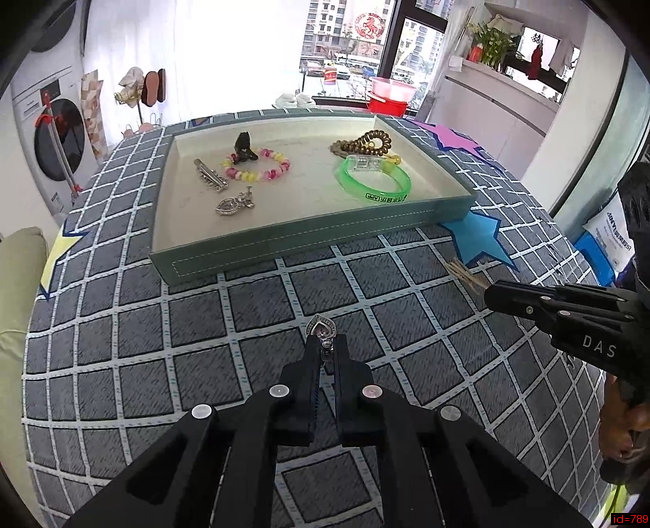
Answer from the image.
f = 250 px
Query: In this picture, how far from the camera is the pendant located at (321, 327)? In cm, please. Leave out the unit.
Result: 14.4
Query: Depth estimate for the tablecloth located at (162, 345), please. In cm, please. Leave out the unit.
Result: 12.5
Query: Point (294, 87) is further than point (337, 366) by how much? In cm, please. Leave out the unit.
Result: 128.9
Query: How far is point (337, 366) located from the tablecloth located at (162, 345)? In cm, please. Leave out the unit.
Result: 11.0
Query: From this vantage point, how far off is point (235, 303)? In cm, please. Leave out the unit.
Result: 15.0
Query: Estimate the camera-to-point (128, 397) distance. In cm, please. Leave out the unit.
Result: 10.1
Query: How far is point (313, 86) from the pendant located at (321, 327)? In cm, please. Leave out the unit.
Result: 204.5
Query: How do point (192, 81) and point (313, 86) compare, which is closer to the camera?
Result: point (192, 81)
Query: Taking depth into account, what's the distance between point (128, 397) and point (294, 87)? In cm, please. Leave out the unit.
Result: 191.4
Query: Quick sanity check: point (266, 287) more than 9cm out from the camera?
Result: yes
